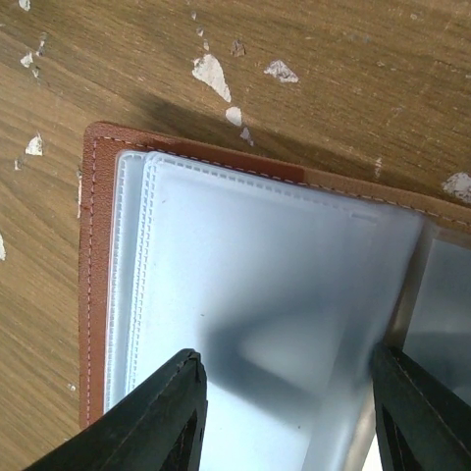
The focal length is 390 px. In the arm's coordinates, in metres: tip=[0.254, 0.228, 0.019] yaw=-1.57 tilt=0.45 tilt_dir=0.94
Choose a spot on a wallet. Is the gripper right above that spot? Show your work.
Wallet: at (274, 267)
Spot straight below the gripper: (294, 363)
Gap right in the picture ≈ -0.004 m
Gap up in the picture ≈ 0.025 m
Picture right, in the arm's axes = (cos(yaw), sin(yaw)) = (cos(-1.57), sin(-1.57)) = (0.001, -1.000)
Picture up, in the arm's axes = (-sin(yaw), cos(yaw)) = (1.000, 0.001)
Move = gap right * picture right + gap up * picture up = -0.004 * (0.001, -1.000) + 0.025 * (1.000, 0.001) = (0.025, 0.004) m
Goal = tip + move = (0.254, 0.228) + (0.025, 0.004) = (0.279, 0.232) m
Distance to move = sqrt(0.025^2 + 0.004^2) = 0.025 m
Lined up (within 0.02 m)? 0.025 >= 0.02, so no
